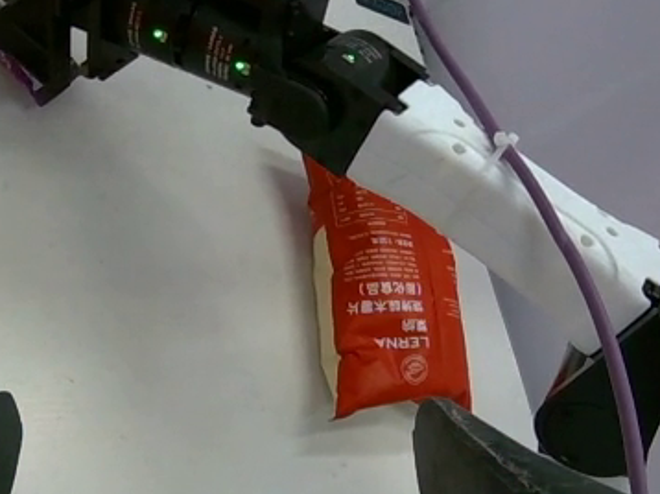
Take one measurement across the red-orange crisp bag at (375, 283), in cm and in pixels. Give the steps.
True size ≈ 13.4 cm
Edges: (315, 289), (456, 276)
Size in the image = √((456 − 315)² + (289 − 276)²) = 142 px
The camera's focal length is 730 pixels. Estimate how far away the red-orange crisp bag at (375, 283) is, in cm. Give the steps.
Depth = focal length × true size / size in the image = 730 × 13.4 / 142 = 68.9 cm
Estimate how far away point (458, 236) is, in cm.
43.1
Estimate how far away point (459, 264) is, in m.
0.869
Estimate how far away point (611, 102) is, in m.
0.837
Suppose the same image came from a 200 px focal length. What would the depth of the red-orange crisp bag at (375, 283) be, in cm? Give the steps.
Depth = focal length × true size / size in the image = 200 × 13.4 / 142 = 18.9 cm
